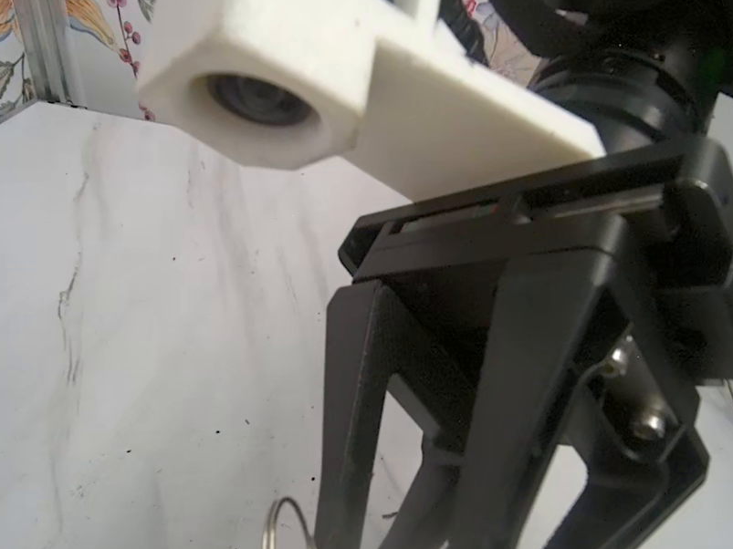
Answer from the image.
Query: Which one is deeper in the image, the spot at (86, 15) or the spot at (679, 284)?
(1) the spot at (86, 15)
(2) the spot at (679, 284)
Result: 1
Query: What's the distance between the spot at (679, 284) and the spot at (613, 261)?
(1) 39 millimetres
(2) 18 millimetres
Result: 2
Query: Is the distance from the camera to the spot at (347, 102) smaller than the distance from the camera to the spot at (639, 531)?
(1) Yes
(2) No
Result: 1
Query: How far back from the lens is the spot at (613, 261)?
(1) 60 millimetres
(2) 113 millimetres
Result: 2
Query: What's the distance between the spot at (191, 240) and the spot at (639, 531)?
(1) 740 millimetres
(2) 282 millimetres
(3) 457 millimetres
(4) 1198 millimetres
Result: 3
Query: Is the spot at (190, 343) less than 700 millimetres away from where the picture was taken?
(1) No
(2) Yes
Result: 2
